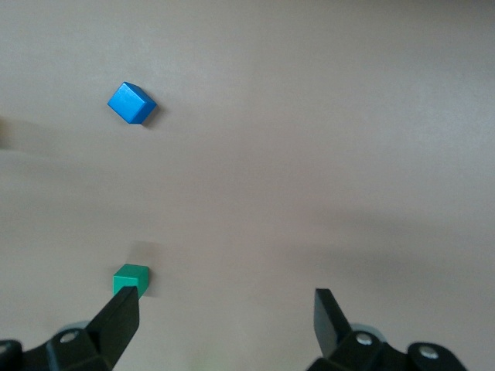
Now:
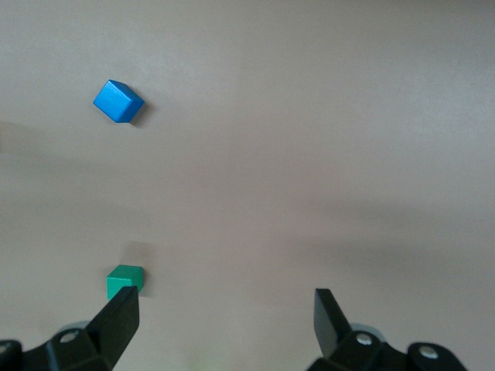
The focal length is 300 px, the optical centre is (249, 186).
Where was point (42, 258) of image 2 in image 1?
[49, 255]
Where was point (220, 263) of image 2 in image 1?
[225, 265]
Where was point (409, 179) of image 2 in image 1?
[413, 186]
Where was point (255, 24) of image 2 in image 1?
[267, 32]
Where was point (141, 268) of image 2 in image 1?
[147, 268]
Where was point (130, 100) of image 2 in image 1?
[143, 102]
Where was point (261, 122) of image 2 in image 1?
[270, 127]
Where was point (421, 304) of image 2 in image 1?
[422, 310]
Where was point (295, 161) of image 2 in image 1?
[302, 165]
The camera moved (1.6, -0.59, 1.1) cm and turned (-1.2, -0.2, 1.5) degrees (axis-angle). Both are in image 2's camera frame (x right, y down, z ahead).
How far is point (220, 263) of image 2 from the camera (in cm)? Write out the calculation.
Match in image 1: (225, 265)
Lens distortion: small
Without the rotation = (225, 265) rotated by (1.2, 0.2, -1.5) degrees = (228, 259)
Parallax in x = 228 − 220 = 8 px, too small to triangulate
Depth ≈ 58.7 cm
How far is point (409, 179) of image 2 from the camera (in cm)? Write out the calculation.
Match in image 1: (413, 186)
Lens distortion: small
Without the rotation = (413, 186) rotated by (1.2, 0.2, -1.5) degrees = (414, 175)
Parallax in x = 414 − 409 = 5 px, too small to triangulate
Depth ≈ 53.4 cm
